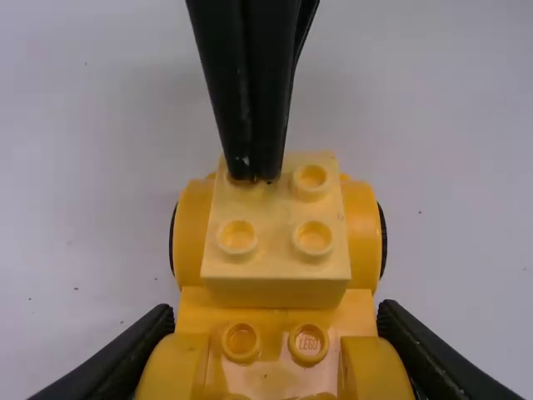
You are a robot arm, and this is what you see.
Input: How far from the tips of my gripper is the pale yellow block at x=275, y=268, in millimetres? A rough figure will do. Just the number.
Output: 35
